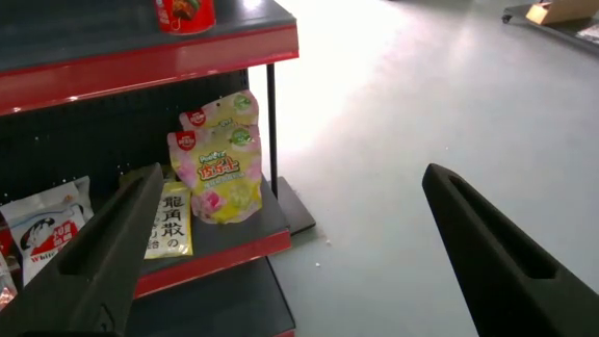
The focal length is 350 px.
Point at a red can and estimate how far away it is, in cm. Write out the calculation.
Location: (188, 20)
Endpoints: (158, 17), (214, 17)
Apparent size = 214 - 158 = 56 px
Actual size ≈ 6.1 cm
Distance = focal length · actual size / apparent size = 350 · 6.1 / 56 = 38.1 cm
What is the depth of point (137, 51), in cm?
36.5
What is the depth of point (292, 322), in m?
1.003
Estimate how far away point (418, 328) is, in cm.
110.9
